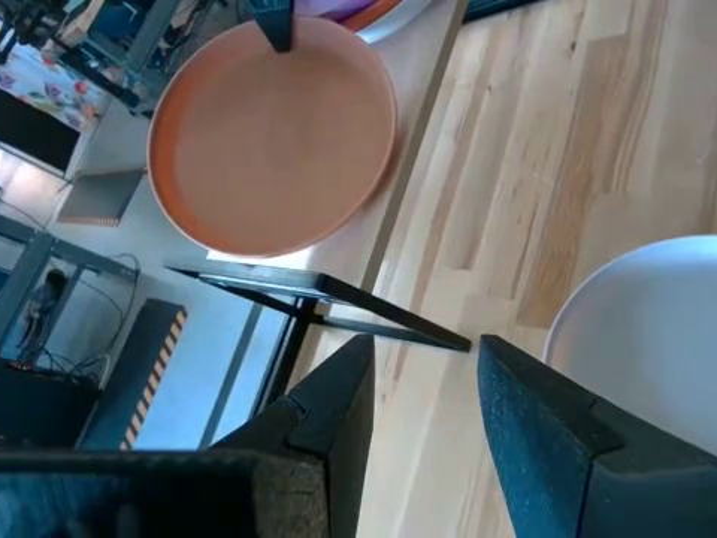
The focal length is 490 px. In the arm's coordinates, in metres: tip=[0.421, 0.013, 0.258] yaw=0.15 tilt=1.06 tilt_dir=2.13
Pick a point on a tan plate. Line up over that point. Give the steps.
Tan plate: pixel (274, 126)
Where the gripper would land: (664, 497)
Error right in the image: about -0.166 m
Error up in the image: about 0.255 m
Image right, in the arm's axes = (cos(yaw), sin(yaw)) = (cos(0.15), sin(0.15)) = (0.989, 0.149)
Image up, in the arm's axes = (-sin(yaw), cos(yaw)) = (-0.149, 0.989)
Move = error right * image right + error up * image up = -0.166 * (0.989, 0.149) + 0.255 * (-0.149, 0.989) = (-0.202, 0.227) m
New position = tip + move = (0.421, 0.013) + (-0.202, 0.227) = (0.219, 0.240) m
Distance to move = sqrt((-0.202)^2 + 0.227^2) = 0.304 m
Lined up before the move (within 0.02 m)? 0.304 >= 0.02, so no
